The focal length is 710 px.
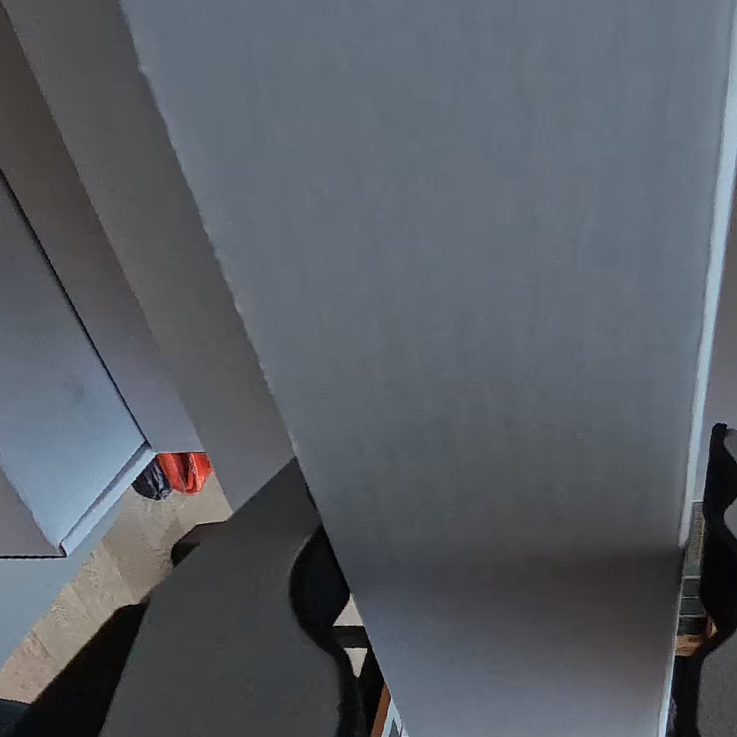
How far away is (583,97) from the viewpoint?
6.5 centimetres

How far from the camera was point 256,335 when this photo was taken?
0.286 ft

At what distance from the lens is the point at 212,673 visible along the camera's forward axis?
0.081 metres

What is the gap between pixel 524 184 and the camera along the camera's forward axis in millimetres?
71

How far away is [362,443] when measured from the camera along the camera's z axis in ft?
0.305

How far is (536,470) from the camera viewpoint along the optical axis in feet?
0.291

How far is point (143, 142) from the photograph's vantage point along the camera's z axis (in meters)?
0.162

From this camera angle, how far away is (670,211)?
68mm
